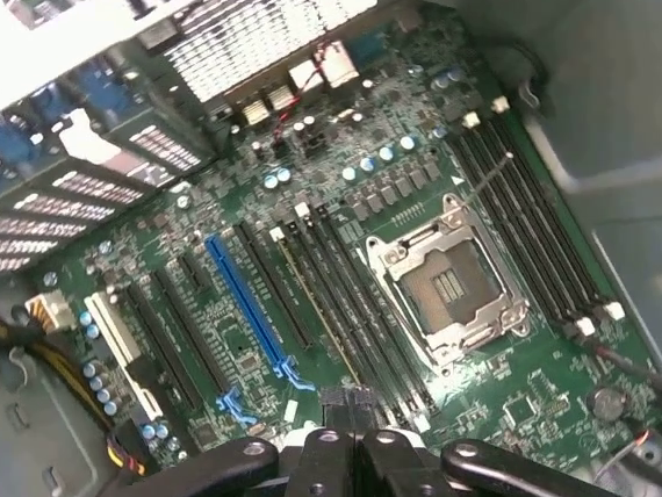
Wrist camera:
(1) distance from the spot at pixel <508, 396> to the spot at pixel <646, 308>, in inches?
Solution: ~3.9 in
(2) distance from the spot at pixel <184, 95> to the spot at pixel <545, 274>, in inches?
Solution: ~9.4 in
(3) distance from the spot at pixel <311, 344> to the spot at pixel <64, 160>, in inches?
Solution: ~6.7 in
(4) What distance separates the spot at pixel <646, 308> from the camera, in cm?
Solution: ~28.0 cm
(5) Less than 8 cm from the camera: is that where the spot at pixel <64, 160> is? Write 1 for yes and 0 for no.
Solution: 0
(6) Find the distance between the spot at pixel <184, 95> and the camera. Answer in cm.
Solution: ~23.4 cm
